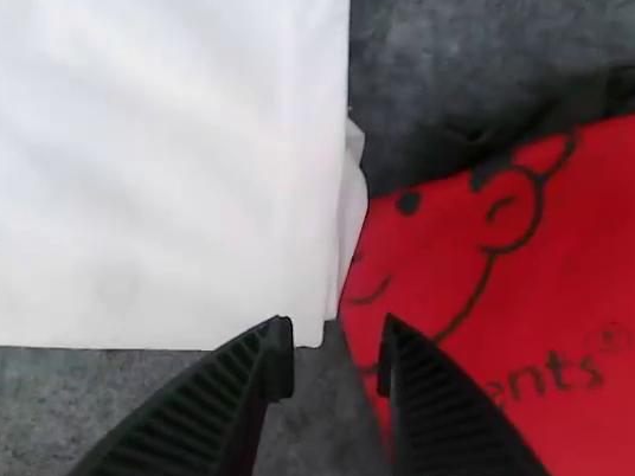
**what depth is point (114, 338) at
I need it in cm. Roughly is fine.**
About 19 cm from the camera.

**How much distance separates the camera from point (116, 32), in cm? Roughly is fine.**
It's about 17 cm away.

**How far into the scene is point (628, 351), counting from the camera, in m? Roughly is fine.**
It's roughly 0.16 m from the lens.

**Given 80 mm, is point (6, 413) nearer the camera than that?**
no

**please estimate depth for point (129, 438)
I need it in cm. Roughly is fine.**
It's about 9 cm away.

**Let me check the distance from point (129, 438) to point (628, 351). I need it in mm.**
It comes to 147 mm.

